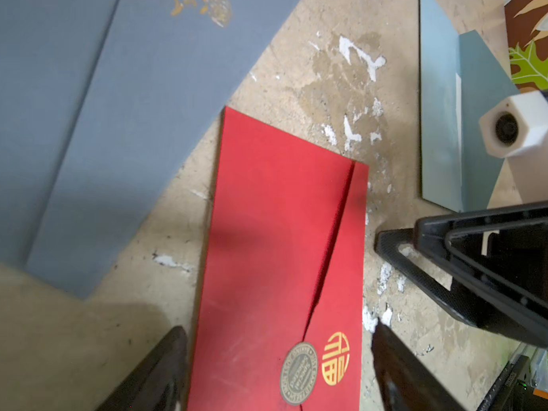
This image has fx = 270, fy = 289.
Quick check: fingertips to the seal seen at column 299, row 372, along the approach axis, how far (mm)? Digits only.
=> 18
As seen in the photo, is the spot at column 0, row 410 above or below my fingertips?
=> below
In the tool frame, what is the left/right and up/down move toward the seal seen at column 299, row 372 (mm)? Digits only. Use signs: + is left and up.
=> (-8, -48)
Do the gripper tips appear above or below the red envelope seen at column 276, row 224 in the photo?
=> below
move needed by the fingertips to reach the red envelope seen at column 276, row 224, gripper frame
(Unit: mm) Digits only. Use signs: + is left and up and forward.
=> (3, 14, 49)
